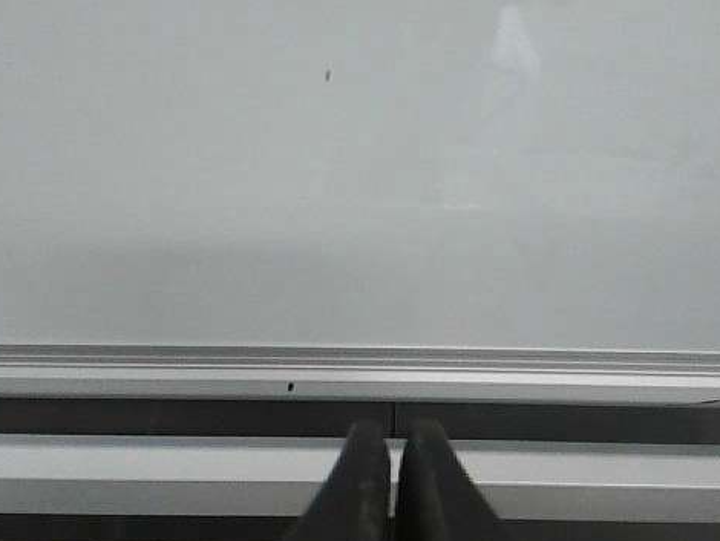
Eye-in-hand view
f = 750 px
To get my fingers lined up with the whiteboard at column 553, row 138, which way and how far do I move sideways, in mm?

Right 43 mm.

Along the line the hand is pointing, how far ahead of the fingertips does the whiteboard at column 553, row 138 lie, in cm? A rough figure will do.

10 cm.

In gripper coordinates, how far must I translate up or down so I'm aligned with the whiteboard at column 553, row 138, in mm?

Up 33 mm.

